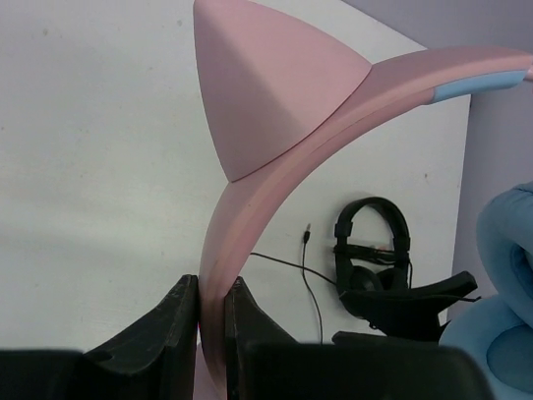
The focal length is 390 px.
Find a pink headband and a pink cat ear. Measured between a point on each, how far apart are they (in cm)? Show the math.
Pink headband: pixel (290, 95), depth ≈ 10.3 cm
Pink cat ear: pixel (275, 76), depth ≈ 10.5 cm
Offset in the image plane ≈ 0.7 cm
Depth offset = 10.5 - 10.3 = 0.2 cm
Total distance = sqrt(offset in the image plane^2 + depth offset^2) = sqrt(0.7^2 + 0.2^2) = 0.7 cm
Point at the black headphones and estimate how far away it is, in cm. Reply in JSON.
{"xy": [383, 299], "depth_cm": 37.8}
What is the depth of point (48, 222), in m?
0.47
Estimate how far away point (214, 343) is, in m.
0.13
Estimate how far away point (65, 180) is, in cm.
47.4
